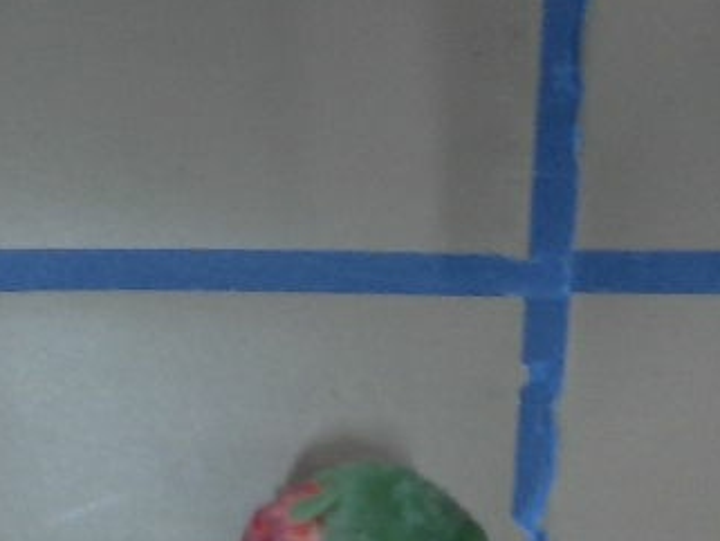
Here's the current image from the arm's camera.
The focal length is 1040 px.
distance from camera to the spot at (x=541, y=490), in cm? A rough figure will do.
25
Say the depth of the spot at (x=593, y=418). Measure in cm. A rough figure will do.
24
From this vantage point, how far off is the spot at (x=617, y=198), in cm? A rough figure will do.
23
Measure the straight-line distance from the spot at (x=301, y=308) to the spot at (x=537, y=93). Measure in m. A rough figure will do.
0.07
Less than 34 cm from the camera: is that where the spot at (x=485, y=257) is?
yep
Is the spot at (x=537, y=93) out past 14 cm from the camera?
yep
